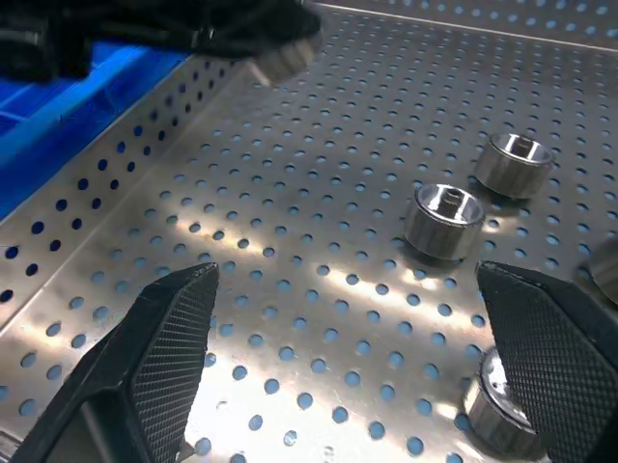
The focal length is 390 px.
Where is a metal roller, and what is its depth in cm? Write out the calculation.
Pixel: (514, 164)
Opposite edges: (484, 148), (542, 182)
Size in the image = sqrt((542 - 484)**2 + (182 - 148)**2) = 67 px
True size ~ 3.7 cm
Distance = focal length * true size / size in the image = 390 * 3.7 / 67 = 21.5 cm
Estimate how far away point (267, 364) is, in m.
0.17
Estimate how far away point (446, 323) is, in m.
0.18
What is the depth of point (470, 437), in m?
0.15
